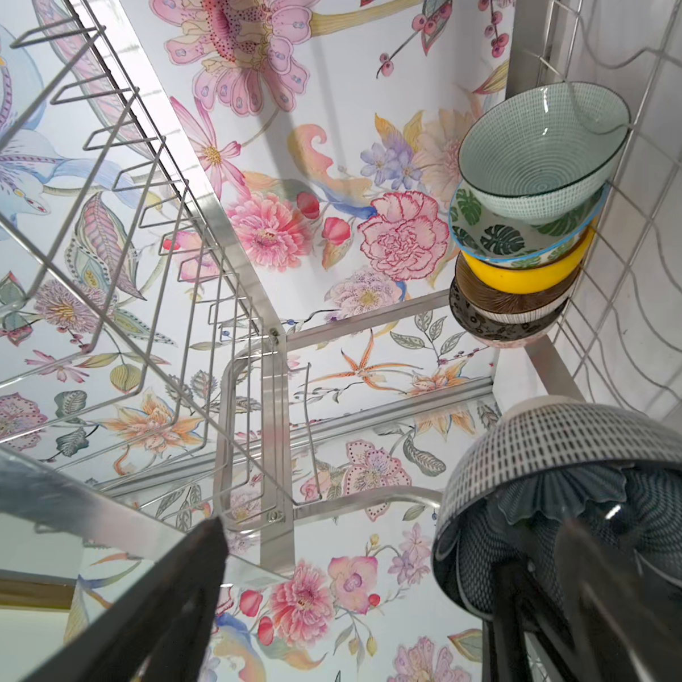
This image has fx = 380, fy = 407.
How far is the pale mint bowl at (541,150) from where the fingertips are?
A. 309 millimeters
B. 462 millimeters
A. 309 millimeters
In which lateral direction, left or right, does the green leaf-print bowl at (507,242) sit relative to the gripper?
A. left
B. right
B. right
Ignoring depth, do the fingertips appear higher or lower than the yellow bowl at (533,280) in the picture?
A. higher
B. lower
B. lower
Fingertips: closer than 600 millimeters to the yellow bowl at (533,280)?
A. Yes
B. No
A. Yes
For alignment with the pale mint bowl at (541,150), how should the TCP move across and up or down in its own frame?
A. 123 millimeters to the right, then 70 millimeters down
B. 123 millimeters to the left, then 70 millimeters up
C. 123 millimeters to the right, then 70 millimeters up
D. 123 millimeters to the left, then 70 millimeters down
C. 123 millimeters to the right, then 70 millimeters up
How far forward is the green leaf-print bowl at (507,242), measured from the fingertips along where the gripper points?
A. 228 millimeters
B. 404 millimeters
A. 228 millimeters
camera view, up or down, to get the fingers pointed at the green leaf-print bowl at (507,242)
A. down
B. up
B. up
